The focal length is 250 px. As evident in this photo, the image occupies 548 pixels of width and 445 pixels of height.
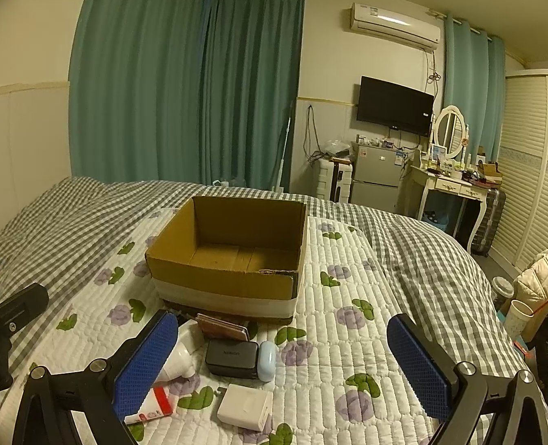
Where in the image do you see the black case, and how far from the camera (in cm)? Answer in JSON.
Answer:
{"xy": [231, 357], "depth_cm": 27.7}

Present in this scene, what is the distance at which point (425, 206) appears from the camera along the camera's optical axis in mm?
2049

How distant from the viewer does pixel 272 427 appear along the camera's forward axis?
0.210m

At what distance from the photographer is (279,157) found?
93.81 inches

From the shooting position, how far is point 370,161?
6.137 ft

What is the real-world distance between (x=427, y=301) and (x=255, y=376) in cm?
28.1

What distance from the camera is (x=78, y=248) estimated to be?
1.260 ft

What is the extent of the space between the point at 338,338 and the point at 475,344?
0.661 ft

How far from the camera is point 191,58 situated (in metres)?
1.843

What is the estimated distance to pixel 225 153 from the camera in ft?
7.968

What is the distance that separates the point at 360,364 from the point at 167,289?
29.0 centimetres

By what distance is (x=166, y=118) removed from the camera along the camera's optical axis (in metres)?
1.685

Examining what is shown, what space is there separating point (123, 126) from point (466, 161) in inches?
114.30

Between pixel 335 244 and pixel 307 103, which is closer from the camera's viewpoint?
pixel 335 244

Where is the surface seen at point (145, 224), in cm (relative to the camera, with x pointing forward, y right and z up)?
(55.5, -31.2, -0.1)

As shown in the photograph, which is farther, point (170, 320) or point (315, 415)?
point (315, 415)

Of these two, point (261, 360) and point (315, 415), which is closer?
point (315, 415)

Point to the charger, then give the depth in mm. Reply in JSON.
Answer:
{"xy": [245, 406], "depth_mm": 220}

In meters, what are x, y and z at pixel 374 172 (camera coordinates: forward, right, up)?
(1.898, 0.807, 0.417)
